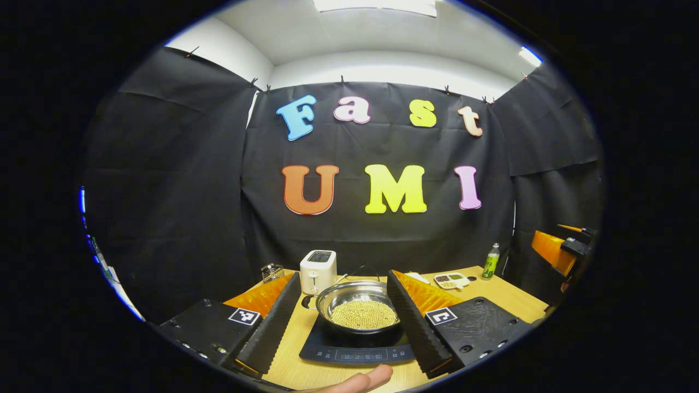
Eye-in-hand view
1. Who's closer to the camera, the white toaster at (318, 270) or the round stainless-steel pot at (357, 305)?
the round stainless-steel pot
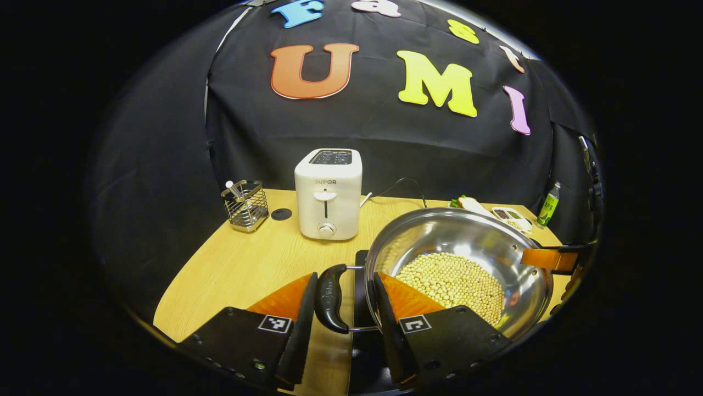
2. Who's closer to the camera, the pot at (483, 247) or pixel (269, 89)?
the pot at (483, 247)
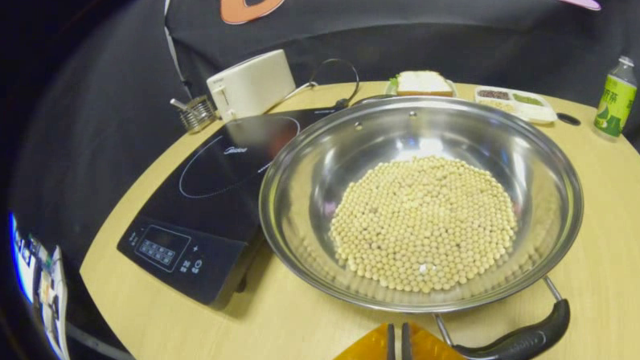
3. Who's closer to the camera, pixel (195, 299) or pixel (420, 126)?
pixel (195, 299)
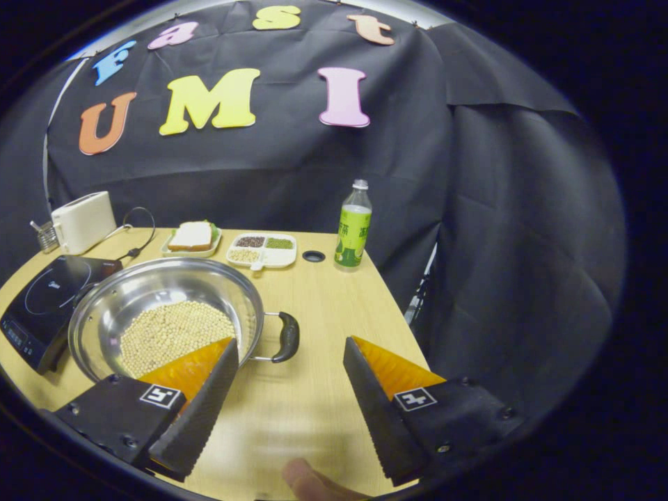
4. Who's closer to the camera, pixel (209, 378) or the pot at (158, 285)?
pixel (209, 378)
